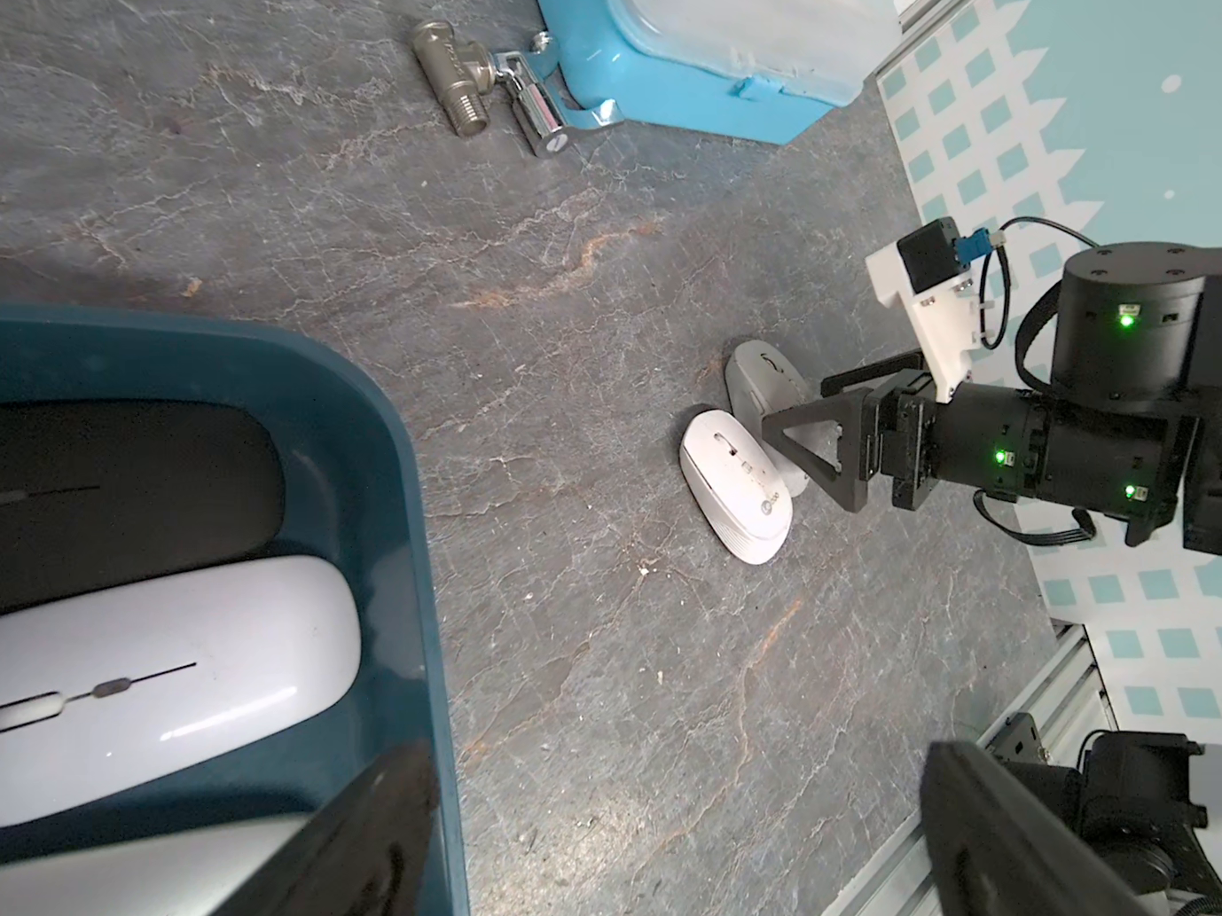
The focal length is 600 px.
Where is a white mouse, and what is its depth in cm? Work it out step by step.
Location: (101, 689)
Edge pixels: (103, 591), (160, 776)
Span in the image = √((160 − 103)² + (776 − 591)²) = 194 px
Actual span ≈ 5.7 cm
Depth = focal length × actual span ÷ span in the image = 600 × 5.7 ÷ 194 = 17.6 cm
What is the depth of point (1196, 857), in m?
0.37
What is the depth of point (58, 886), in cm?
17.0
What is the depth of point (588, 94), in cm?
39.4
